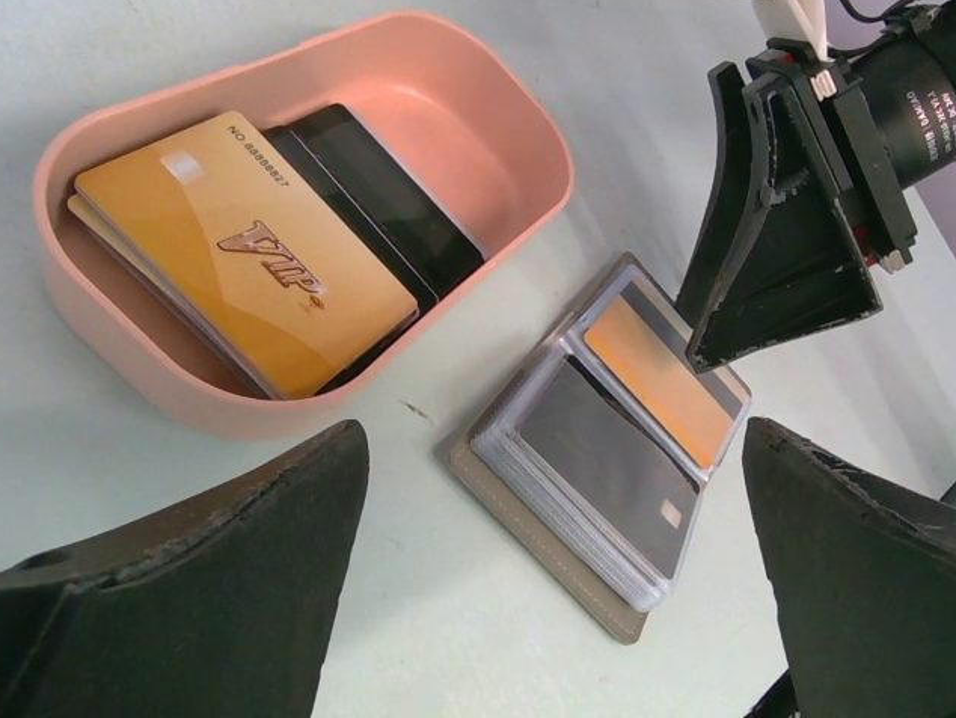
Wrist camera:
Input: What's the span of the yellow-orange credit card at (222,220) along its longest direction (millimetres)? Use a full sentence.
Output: The true length of the yellow-orange credit card at (222,220), not its pixel size, is 85 millimetres.
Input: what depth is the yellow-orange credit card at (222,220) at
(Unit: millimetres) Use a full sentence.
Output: The estimated depth of the yellow-orange credit card at (222,220) from the camera is 190 millimetres.
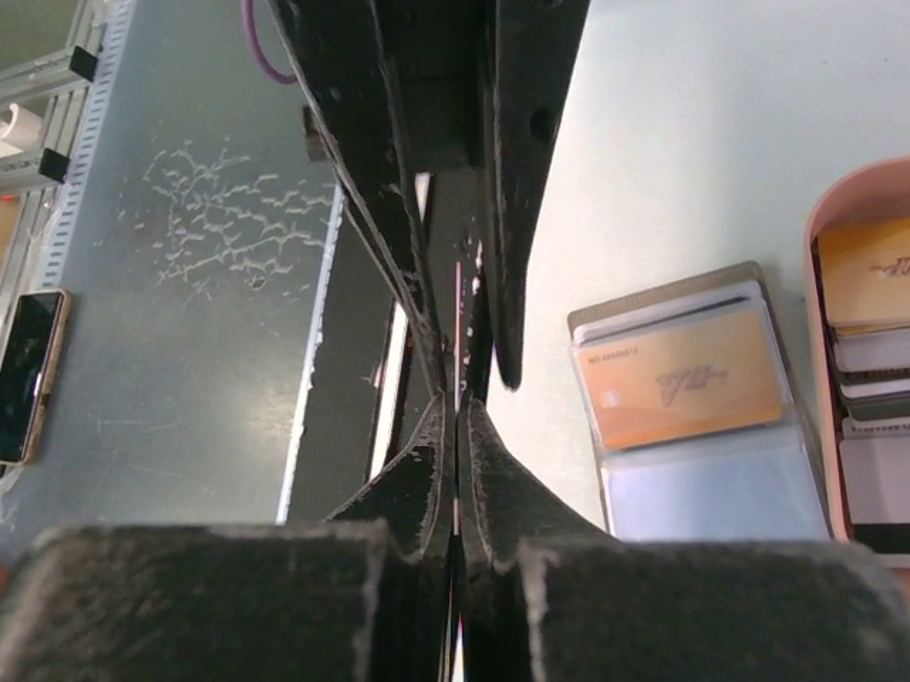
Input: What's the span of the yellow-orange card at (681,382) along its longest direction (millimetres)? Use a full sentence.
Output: The true length of the yellow-orange card at (681,382), not its pixel size, is 88 millimetres.
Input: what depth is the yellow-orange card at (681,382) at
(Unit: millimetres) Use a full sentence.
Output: The estimated depth of the yellow-orange card at (681,382) from the camera is 302 millimetres.
